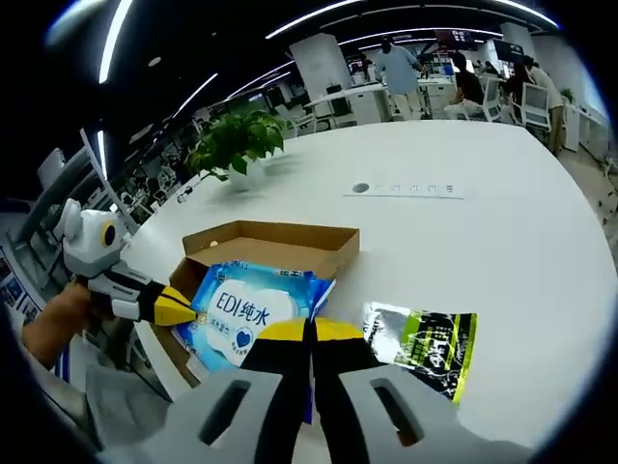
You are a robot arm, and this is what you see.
Input: Say the depth of the green-and-silver pouch @ (425, 343). Give it in centimetres.
Output: 18.4 centimetres.
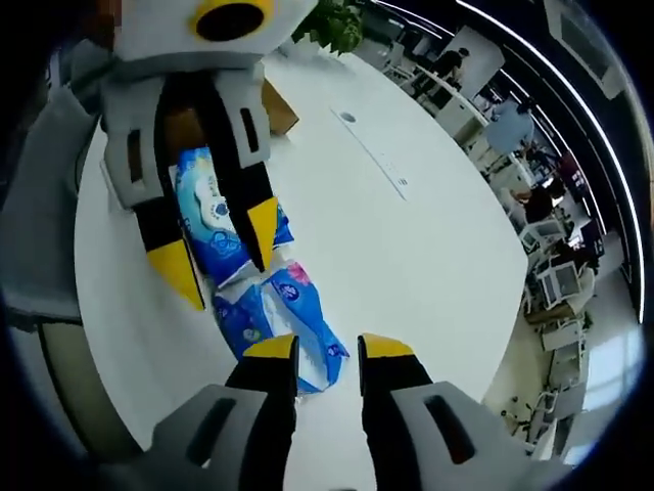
Input: Say the depth of the point at (345, 248). Give it in centimetres.
Output: 29.9 centimetres.
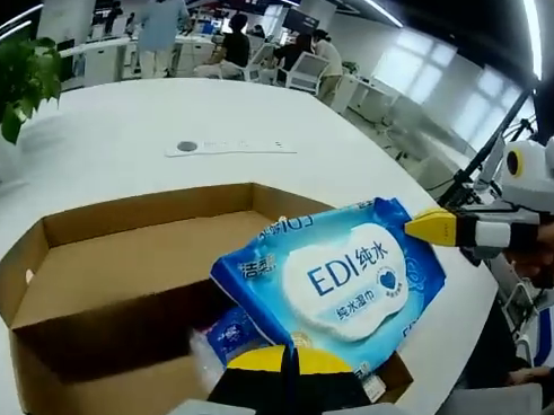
Input: Say the depth of the point at (196, 68). Give it in centimetres.
Output: 226.9 centimetres.
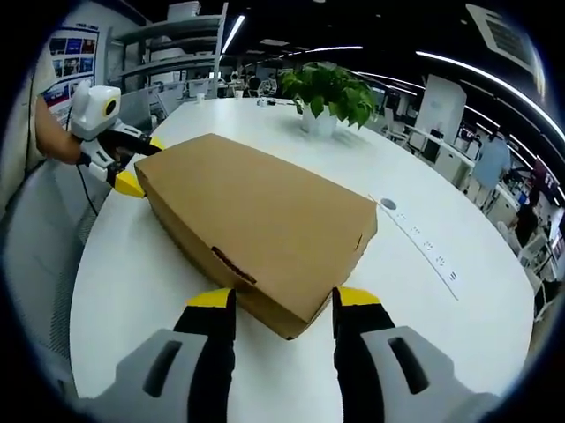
Input: Say the depth of the point at (239, 189). Give it in centimetres.
Output: 17.2 centimetres.
